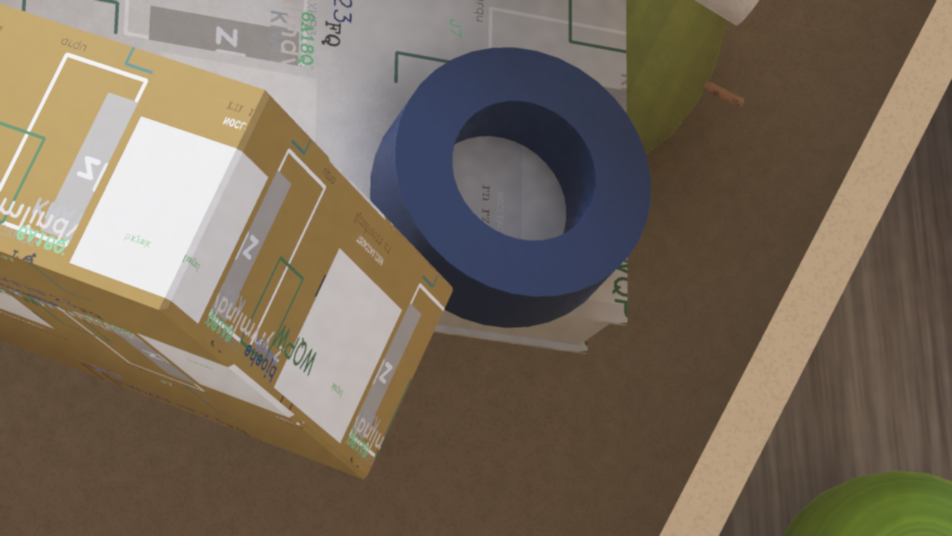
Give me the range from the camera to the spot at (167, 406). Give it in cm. 76.6
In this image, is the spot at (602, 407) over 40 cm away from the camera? yes
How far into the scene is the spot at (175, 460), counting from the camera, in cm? 76.1
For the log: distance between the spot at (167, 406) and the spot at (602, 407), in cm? 10.7
